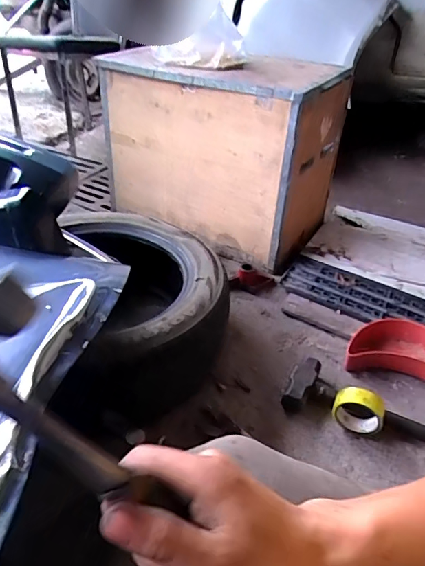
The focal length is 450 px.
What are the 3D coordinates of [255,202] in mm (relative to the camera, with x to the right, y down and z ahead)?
(123, -231, 1270)

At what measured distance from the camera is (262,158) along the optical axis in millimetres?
1178

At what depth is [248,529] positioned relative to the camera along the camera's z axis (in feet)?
0.762

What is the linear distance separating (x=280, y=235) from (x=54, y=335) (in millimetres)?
936

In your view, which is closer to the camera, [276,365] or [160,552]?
[160,552]

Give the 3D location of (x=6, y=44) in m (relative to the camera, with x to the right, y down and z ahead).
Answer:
(-0.842, -0.975, 1.821)

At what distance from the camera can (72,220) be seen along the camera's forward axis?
115.7 centimetres

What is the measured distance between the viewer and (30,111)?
2.557 m

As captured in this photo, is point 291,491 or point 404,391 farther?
point 404,391

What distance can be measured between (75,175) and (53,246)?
0.170m

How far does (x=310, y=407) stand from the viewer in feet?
3.101

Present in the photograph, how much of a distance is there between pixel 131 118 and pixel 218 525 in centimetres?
130.1

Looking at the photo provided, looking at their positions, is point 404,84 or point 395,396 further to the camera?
point 404,84

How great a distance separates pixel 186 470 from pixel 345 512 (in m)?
0.110

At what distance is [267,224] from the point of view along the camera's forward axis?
1285mm

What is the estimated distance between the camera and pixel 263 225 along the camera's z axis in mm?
1293

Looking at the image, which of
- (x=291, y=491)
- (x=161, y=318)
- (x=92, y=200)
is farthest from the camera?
(x=92, y=200)

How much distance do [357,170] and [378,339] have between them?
114.1 centimetres

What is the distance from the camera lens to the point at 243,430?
0.900 meters

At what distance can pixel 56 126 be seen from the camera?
2240 mm

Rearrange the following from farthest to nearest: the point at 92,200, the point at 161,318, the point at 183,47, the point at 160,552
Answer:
the point at 92,200 → the point at 183,47 → the point at 161,318 → the point at 160,552

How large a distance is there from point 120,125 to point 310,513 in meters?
1.319

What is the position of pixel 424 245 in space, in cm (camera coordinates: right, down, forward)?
(68.3, -12.1, 143.3)
